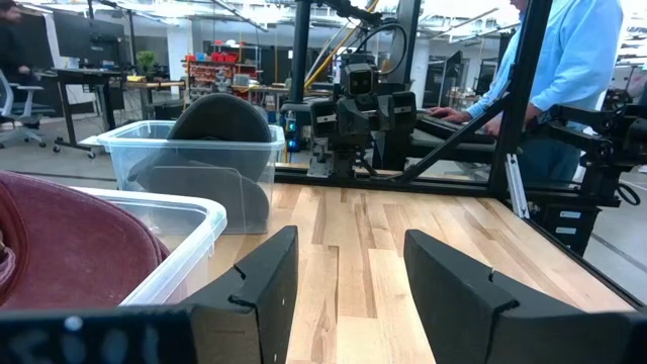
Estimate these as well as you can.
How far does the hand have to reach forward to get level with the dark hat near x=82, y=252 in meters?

0.112 meters along the approach axis.

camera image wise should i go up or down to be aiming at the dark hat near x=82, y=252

Shift down, then it points at the dark hat near x=82, y=252.

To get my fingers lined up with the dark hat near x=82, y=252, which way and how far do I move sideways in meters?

0.192 meters to the left, more or less.

